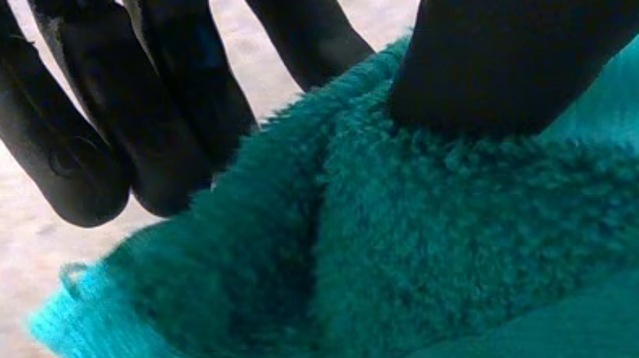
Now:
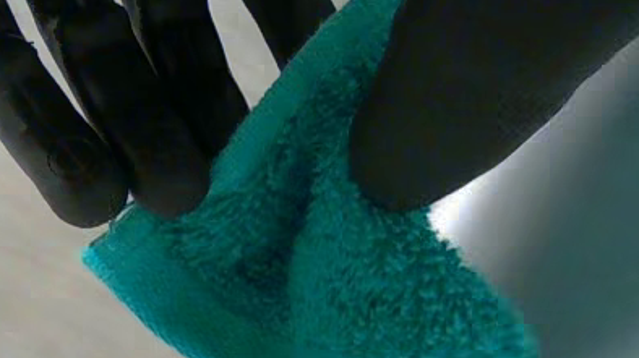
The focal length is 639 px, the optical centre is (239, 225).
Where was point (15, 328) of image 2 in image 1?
out of view
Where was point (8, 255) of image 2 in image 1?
out of view
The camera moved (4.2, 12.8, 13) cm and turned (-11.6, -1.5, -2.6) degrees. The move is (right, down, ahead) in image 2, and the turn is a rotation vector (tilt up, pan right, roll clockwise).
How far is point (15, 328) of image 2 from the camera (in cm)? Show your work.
Match in image 1: out of view, so can't triangulate
Depth by eye ≈ 57.2 cm
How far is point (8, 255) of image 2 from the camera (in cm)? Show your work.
Match in image 1: out of view, so can't triangulate
Depth by eye ≈ 56.2 cm
